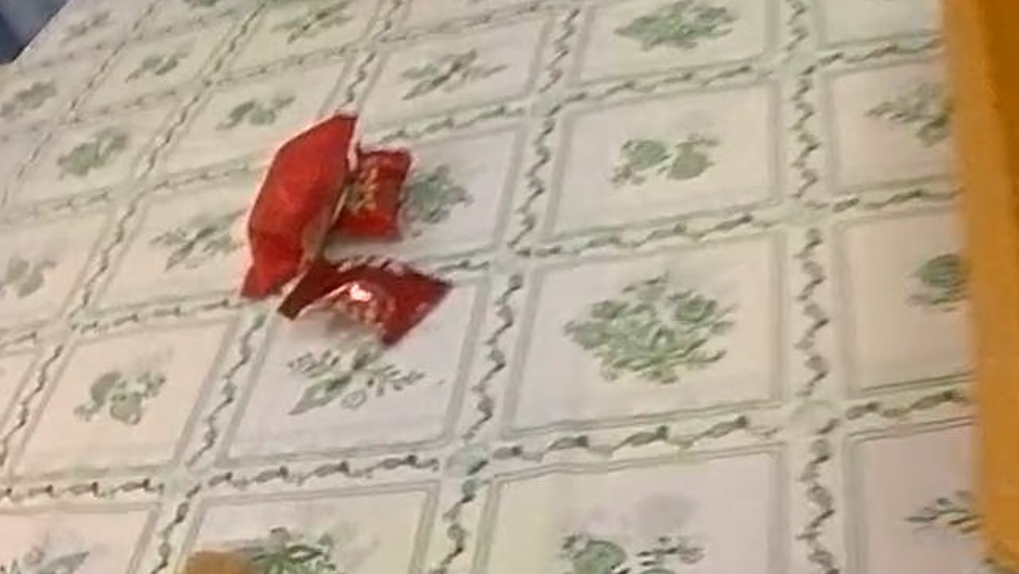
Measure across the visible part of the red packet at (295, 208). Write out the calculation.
Physical size: about 7.3 cm
Edges: (258, 298), (334, 116)
Size in pixels = sqrt((334 - 258)^2 + (298 - 116)^2) = 197 px
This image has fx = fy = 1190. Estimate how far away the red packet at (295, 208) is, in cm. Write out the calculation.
Depth = focal length * physical size / size in pixels = 1190 * 7.3 / 197 = 44.1 cm
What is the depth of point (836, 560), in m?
0.284
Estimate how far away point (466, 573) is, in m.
0.309
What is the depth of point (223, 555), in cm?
31.9
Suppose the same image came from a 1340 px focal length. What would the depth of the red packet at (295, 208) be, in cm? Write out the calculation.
Depth = focal length * physical size / size in pixels = 1340 * 7.3 / 197 = 49.7 cm
